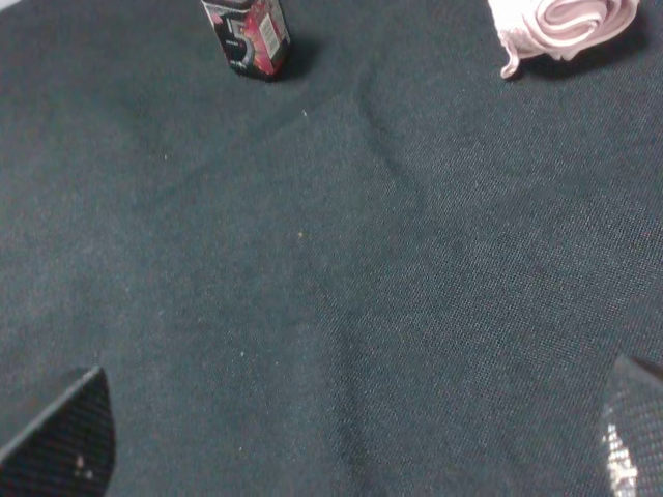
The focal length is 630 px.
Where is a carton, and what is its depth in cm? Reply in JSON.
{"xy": [247, 35], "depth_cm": 46.2}
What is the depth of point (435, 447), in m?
0.34
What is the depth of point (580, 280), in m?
0.37
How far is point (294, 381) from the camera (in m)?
0.37
